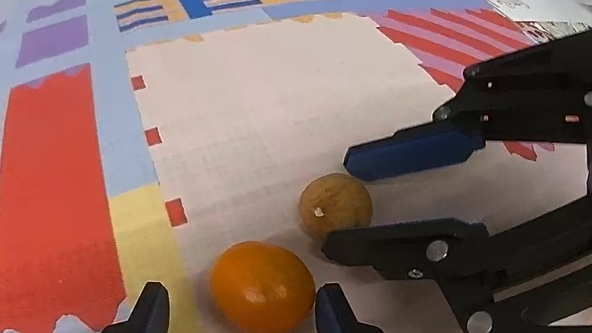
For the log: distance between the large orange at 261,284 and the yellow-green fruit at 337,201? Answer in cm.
4.5 cm

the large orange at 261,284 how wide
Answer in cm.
3.4 cm

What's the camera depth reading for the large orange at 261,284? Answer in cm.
11.7 cm

